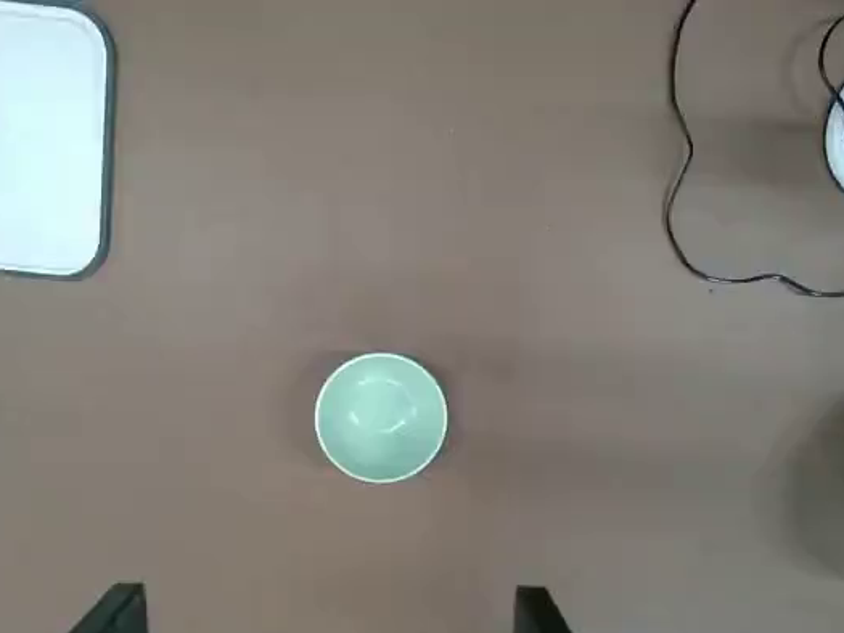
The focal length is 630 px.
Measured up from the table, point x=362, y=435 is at 1.6 centimetres.
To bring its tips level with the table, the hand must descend 46.3 centimetres.
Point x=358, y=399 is 1.6 centimetres above the table.
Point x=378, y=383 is 1.6 centimetres above the table.
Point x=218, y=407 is 0.0 centimetres above the table.
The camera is 61.0 centimetres above the table.
